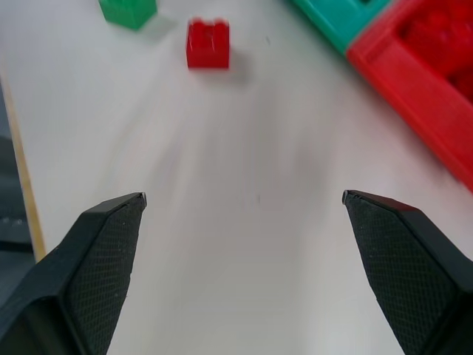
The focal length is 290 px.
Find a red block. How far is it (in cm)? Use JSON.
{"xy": [208, 37], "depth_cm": 21.6}
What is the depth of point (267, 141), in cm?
20.7
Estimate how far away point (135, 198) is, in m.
0.094
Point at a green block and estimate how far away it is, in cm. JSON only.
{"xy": [130, 14], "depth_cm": 22.7}
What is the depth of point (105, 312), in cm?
7.0
